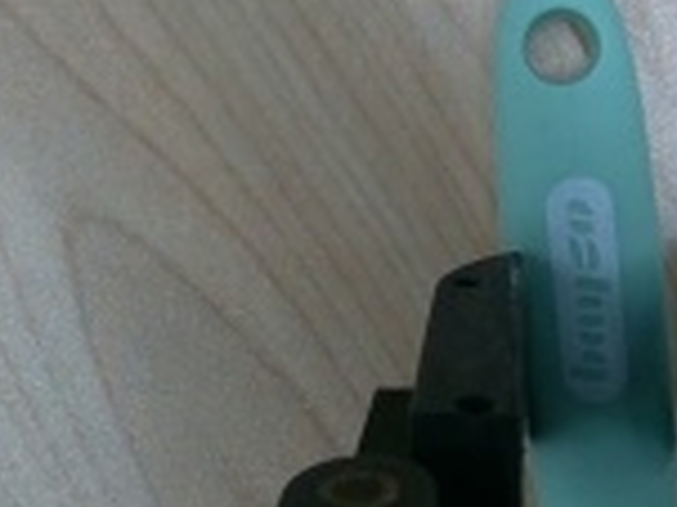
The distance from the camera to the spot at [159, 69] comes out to 11.5 centimetres.
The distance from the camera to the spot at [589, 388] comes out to 9.0 centimetres.
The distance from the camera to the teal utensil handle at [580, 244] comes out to 8.9 centimetres.
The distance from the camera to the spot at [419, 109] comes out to 11.1 centimetres.
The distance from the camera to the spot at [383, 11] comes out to 11.0 centimetres.
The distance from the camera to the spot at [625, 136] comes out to 10.2 centimetres.
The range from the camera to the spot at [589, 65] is 10.4 centimetres.
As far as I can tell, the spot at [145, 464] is 12.2 centimetres from the camera.
